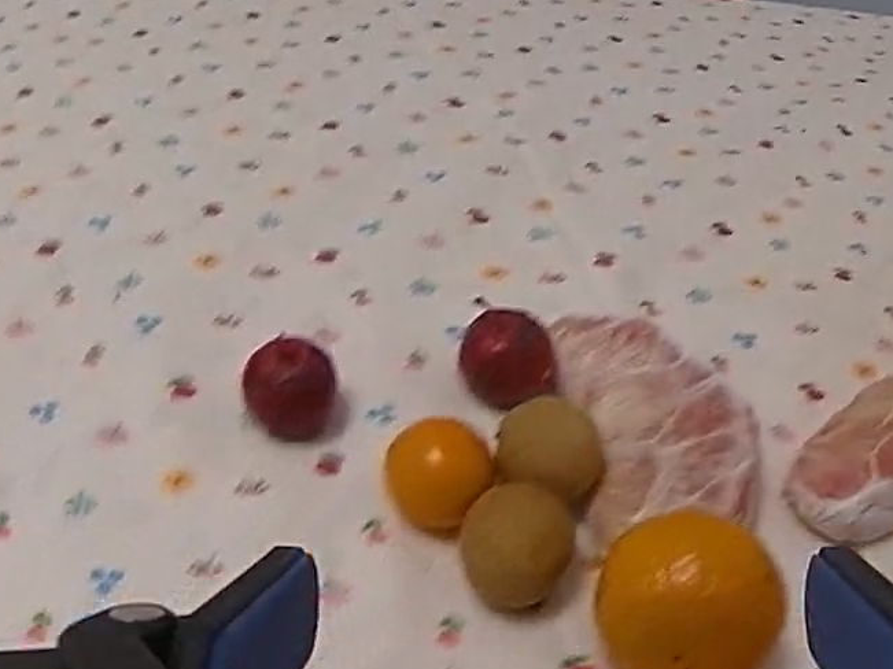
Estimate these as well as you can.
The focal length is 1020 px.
Q1. Planning a pinch grasp on the small round brown fruit at 519,535: how wide is it? No need to be exact. Write numbers in words.
A1. Twenty-four millimetres

Q2. What does the smaller orange fruit at 435,461 measure across? No need to be exact. Write numbers in words.
A2. Twenty-three millimetres

Q3. Tell me the distance from the camera to the smaller orange fruit at 435,461. No need to be exact. Write numbers in words.
A3. Two hundred twenty millimetres

